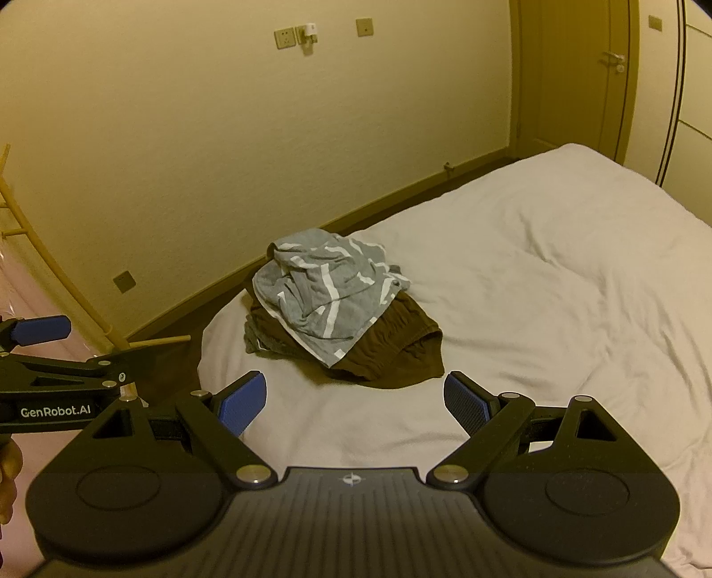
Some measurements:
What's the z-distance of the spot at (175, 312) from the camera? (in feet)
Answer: 4.5 ft or so.
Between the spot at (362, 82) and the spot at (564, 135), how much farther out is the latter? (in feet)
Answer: 1.2 ft farther.
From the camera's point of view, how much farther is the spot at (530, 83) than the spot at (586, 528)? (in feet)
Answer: The gap is 4.7 ft.
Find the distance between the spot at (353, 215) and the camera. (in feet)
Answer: About 5.3 ft.
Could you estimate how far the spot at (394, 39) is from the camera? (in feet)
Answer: It's 3.5 ft away.
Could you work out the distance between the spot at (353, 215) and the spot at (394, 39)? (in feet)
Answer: That's roughly 2.9 ft.
